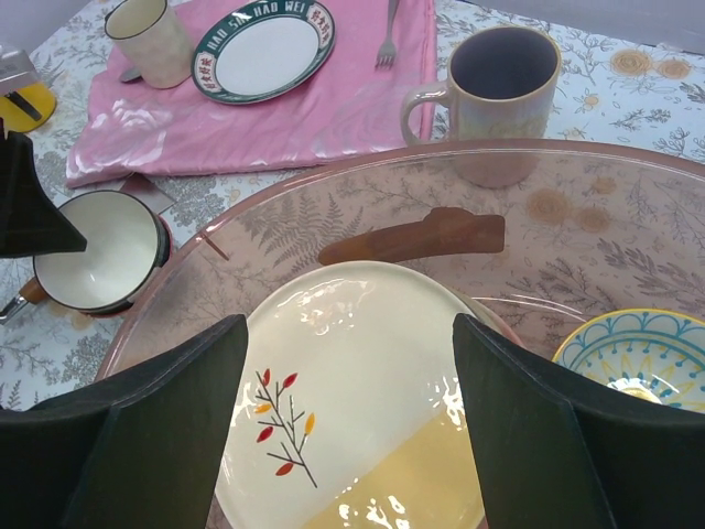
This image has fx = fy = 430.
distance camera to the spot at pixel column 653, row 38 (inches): 18.3
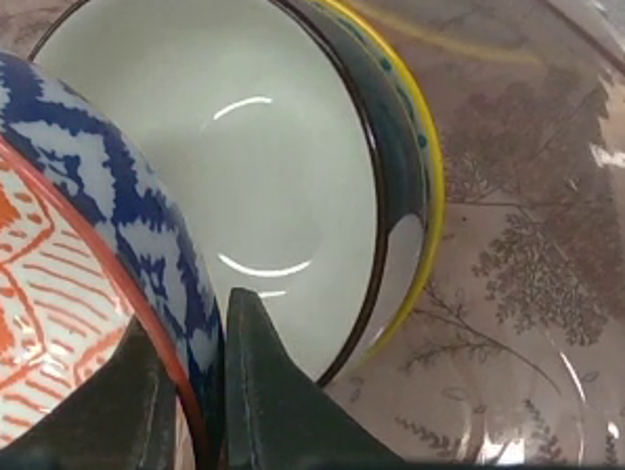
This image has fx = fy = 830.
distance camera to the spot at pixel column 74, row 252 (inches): 6.1
